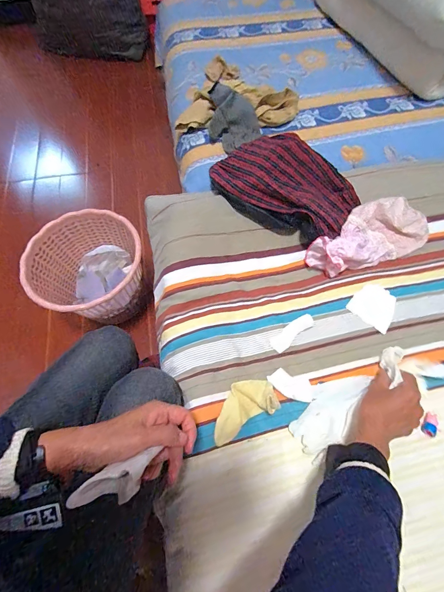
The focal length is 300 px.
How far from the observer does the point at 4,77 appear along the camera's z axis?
104.1 centimetres

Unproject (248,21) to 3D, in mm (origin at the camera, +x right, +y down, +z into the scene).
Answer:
(81, -836, 824)

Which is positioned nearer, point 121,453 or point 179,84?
point 121,453

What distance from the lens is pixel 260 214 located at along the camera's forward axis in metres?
0.58

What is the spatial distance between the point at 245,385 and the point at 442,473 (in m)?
0.30

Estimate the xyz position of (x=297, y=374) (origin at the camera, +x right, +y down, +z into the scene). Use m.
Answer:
(0.126, 0.125, 0.508)

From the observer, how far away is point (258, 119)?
2.237 feet

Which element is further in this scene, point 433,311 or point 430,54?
point 430,54

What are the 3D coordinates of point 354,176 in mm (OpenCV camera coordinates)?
(291, -263, 620)

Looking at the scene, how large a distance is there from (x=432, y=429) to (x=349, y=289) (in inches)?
9.30

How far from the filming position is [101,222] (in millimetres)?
836

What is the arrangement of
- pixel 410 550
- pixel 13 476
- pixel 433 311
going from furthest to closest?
pixel 433 311, pixel 410 550, pixel 13 476

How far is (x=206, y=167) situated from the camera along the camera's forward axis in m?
0.68

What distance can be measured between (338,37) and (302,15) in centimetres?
15.6

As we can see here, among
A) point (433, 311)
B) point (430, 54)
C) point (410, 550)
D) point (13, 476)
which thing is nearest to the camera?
point (13, 476)

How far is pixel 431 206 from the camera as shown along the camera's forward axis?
1.879ft

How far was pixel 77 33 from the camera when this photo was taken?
1.22m

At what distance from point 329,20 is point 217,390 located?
3.686ft

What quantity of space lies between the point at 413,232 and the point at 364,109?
407 millimetres

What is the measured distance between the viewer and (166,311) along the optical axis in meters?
0.54

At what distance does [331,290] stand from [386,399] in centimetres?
19.6

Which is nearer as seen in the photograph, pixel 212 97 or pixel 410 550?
pixel 410 550

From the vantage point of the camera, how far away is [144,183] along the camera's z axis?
1.32m
